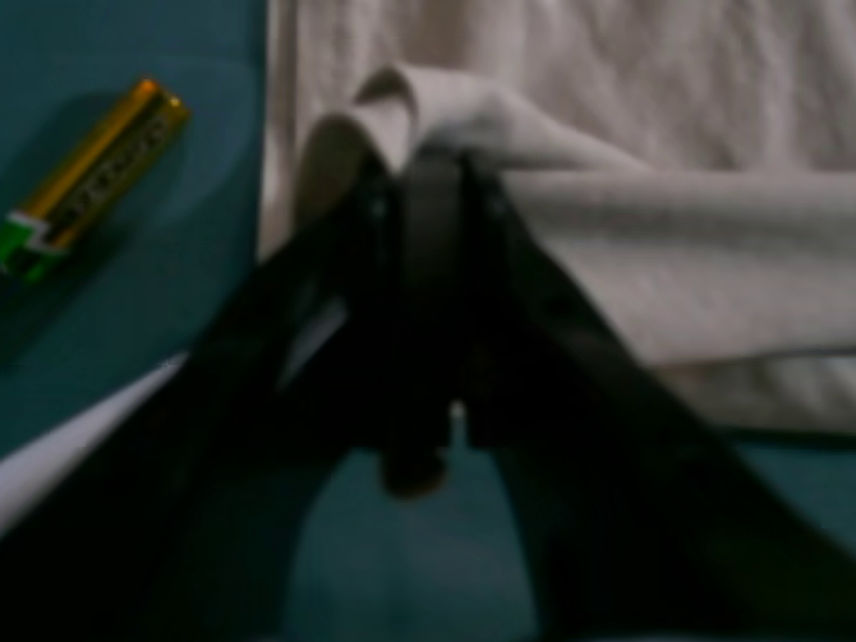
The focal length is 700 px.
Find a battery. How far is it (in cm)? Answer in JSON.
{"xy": [74, 197], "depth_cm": 14.4}
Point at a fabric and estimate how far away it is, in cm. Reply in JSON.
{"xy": [818, 27], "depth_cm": 18.8}
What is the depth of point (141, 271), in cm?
15.4
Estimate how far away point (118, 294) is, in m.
0.15
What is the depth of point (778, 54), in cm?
18.6
